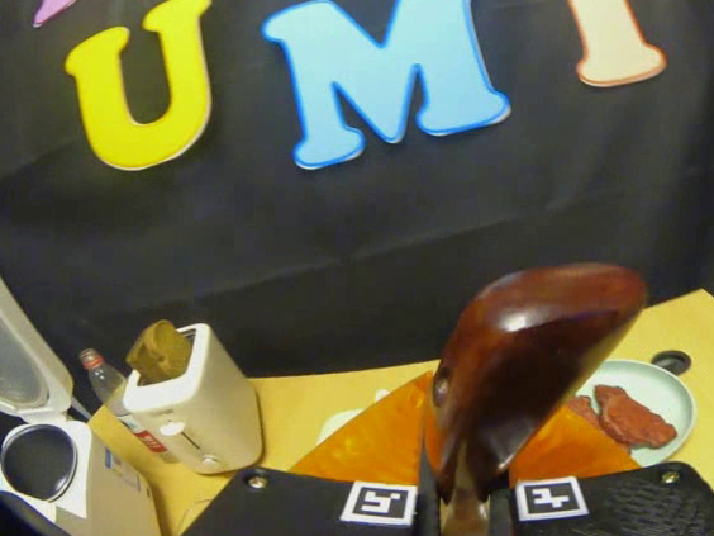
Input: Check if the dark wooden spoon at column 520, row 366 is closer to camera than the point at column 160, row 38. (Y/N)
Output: Y
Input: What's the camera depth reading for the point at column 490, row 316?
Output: approximately 6.3 cm
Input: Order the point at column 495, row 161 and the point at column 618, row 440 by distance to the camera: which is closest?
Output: the point at column 618, row 440
